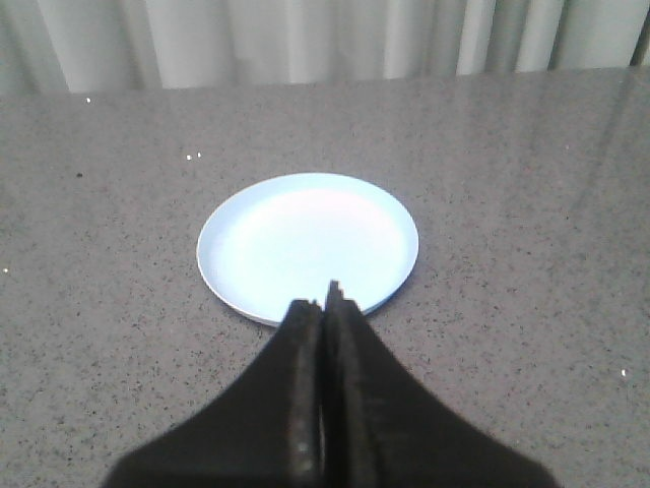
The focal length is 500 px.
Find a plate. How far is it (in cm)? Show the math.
Pixel: (295, 233)
Edges: (198, 261), (417, 231)
Size in the image = √((417 - 198)² + (261 - 231)²) = 221 px
True size ≈ 18.4 cm
Depth = focal length × true size / size in the image = 500 × 18.4 / 221 = 41.6 cm
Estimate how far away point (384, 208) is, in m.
0.46
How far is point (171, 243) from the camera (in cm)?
45.5
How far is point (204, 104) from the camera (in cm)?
66.8
